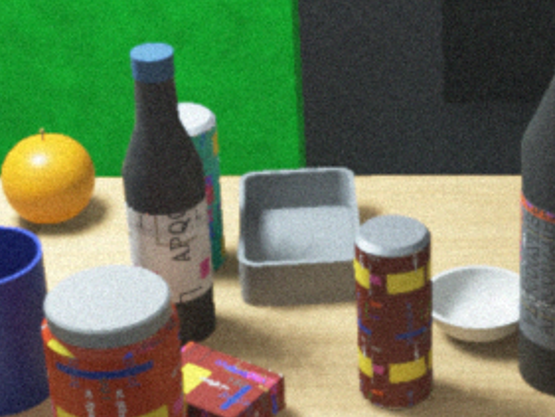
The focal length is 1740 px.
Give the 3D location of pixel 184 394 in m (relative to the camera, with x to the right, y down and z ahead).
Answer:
(-0.062, 0.124, 1.175)

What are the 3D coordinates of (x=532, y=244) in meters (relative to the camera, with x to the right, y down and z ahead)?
(0.175, 0.025, 1.191)

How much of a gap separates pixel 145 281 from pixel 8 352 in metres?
0.14

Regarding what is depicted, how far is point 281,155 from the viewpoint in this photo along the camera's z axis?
9.549 ft

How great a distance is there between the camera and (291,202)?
1484mm

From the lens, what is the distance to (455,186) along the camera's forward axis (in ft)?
4.96

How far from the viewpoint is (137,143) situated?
1.25 meters

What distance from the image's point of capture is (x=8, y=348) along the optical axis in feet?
4.03

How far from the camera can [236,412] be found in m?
1.20

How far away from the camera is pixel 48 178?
144.7 cm

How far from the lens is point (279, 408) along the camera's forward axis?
123.8 cm

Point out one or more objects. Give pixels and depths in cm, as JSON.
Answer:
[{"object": "bowl", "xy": [476, 303], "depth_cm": 133.9}]
